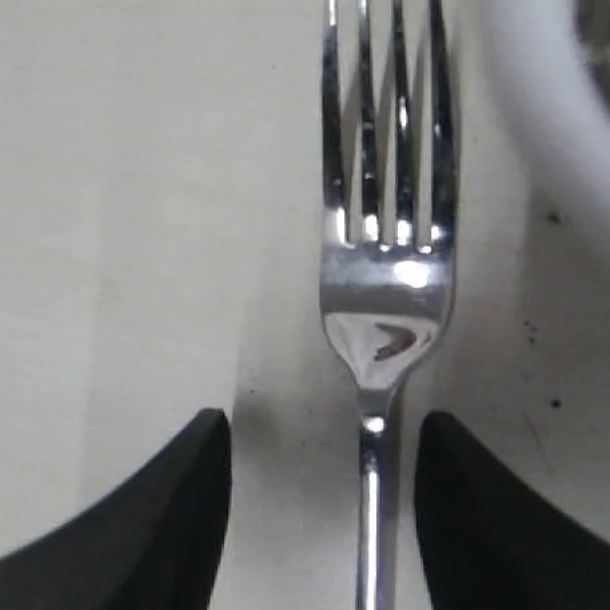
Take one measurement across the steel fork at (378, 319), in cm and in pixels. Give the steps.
True span: about 2.4 cm
Edges: (323, 319), (447, 320)
Apparent span = sqrt((447 - 323)^2 + (320 - 319)^2) = 124 px
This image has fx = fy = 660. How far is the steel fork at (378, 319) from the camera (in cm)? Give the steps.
Depth = focal length * true span / apparent span = 660 * 2.4 / 124 = 12.8 cm
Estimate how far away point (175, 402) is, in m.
0.14
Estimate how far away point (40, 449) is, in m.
0.15
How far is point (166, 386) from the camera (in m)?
0.14
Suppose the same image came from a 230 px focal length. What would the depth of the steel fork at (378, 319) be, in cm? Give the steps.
Depth = focal length * true span / apparent span = 230 * 2.4 / 124 = 4.5 cm
